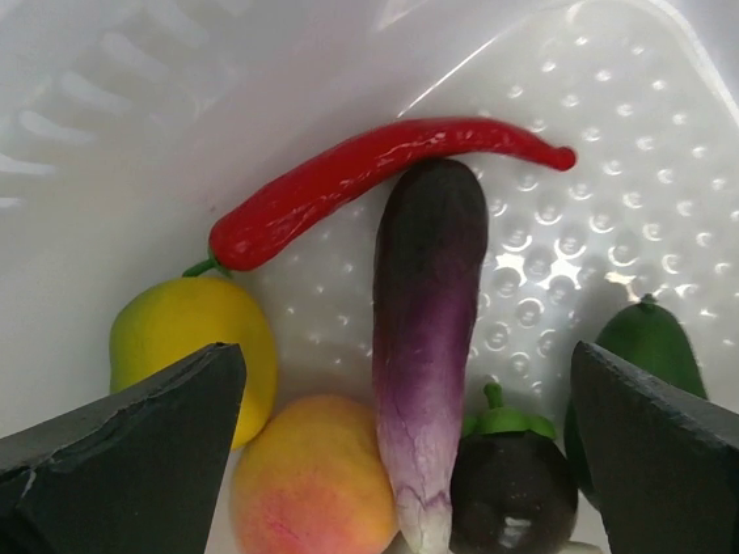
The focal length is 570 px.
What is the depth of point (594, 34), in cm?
24.7
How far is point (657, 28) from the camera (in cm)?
24.5
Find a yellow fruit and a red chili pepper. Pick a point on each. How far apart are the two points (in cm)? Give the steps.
Yellow fruit: pixel (312, 502), depth ≈ 21.6 cm
Red chili pepper: pixel (294, 202), depth ≈ 23.4 cm
Difference across the image ≈ 11.8 cm
Depth difference = 23.4 - 21.6 = 1.8 cm
Total distance = √(difference across the image² + depth difference²) = √(11.8² + 1.8²) = 11.9 cm
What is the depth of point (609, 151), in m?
0.257
